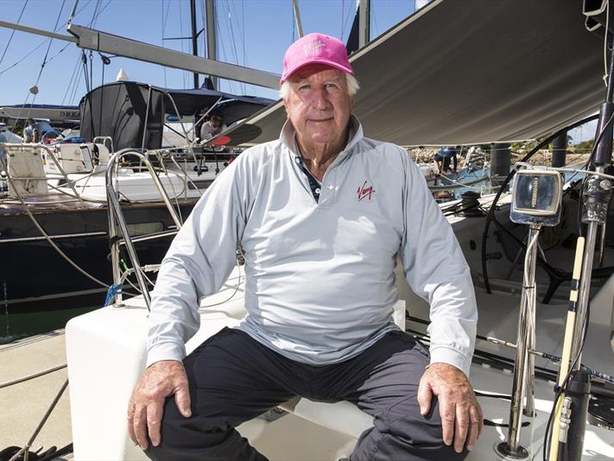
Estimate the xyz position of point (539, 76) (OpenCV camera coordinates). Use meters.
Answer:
(1.42, -0.94, 2.94)

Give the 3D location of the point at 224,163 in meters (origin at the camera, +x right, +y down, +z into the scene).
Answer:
(-1.63, -1.31, 9.61)

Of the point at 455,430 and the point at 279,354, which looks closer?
the point at 455,430

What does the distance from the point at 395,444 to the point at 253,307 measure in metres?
0.67

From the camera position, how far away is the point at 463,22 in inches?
87.9

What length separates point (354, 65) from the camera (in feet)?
8.17

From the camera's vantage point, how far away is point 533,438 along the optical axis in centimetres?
149

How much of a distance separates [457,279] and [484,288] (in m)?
2.08

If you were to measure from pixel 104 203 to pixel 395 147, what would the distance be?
596 centimetres

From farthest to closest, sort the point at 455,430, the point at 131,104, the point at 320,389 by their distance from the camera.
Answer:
1. the point at 131,104
2. the point at 320,389
3. the point at 455,430

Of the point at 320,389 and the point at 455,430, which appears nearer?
the point at 455,430

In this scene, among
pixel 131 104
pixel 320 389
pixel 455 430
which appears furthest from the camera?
pixel 131 104

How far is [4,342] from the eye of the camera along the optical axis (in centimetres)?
603

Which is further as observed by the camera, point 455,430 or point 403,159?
point 403,159

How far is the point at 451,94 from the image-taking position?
305 cm

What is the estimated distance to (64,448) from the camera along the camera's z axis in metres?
2.40

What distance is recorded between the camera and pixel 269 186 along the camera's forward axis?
175cm

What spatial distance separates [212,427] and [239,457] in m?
0.14

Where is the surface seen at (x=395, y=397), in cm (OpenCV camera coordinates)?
(26, 48, 140)

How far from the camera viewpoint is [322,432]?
2104 mm

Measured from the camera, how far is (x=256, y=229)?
1735mm

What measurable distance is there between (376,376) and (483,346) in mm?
1196

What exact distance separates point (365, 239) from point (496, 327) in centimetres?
148
